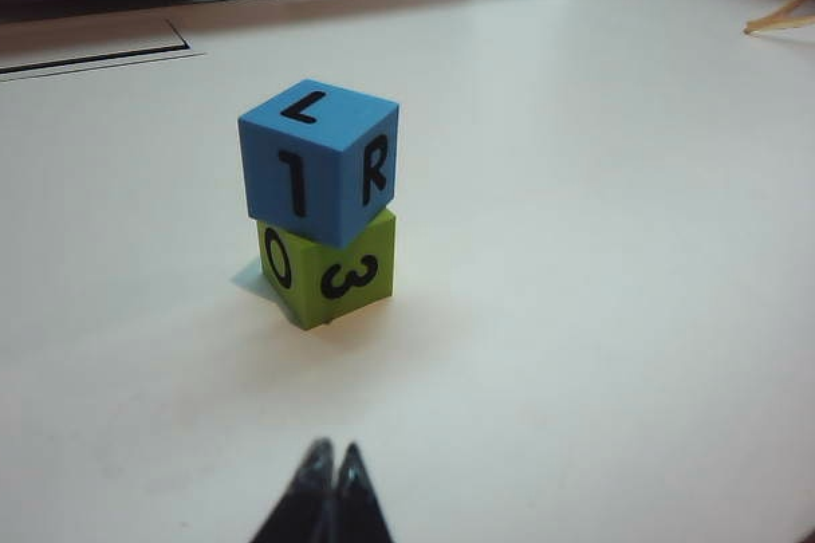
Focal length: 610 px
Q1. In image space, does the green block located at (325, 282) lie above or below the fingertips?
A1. Above.

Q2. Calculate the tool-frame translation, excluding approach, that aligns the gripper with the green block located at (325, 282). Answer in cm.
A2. 2.6 left, 8.1 down

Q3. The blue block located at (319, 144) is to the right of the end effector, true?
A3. No.

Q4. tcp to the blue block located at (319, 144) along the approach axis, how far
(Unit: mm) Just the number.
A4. 158

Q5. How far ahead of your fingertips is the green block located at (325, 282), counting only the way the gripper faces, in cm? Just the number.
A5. 16.7

